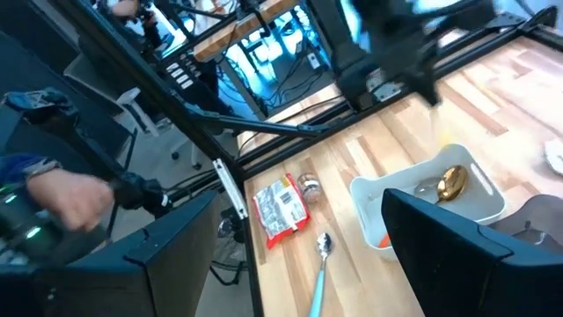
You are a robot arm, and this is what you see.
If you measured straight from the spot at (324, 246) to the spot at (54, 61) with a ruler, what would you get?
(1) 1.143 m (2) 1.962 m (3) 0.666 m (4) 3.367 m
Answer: 4
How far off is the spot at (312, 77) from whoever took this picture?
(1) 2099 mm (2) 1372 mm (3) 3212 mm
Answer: 1
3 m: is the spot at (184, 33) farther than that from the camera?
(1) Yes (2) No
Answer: 2
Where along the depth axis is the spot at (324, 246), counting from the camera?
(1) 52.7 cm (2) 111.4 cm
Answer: 1
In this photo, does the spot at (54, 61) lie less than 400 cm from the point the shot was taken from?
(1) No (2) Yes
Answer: 2
